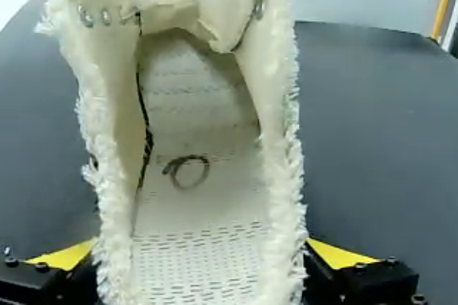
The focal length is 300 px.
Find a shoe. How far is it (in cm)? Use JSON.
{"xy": [216, 99], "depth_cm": 18.0}
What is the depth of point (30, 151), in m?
0.173
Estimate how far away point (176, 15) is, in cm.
16.8
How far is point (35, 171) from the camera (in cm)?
16.0
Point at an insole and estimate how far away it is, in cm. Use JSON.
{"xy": [199, 219], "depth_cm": 12.9}
